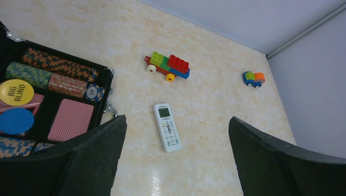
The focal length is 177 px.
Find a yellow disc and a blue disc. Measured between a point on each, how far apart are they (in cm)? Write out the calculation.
Yellow disc: pixel (16, 91), depth ≈ 32.7 cm
Blue disc: pixel (15, 121), depth ≈ 31.6 cm
Gap in the image plane ≈ 5.4 cm
Depth gap = 32.7 − 31.6 = 1.1 cm
Distance = √(gap in the image plane² + depth gap²) = √(5.4² + 1.1²) = 5.5 cm
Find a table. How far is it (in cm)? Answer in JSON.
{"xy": [212, 135], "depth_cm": 56.0}
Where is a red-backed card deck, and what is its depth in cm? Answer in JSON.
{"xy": [74, 119], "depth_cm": 36.7}
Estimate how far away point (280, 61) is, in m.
0.963
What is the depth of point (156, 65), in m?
0.524
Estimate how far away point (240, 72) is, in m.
0.784
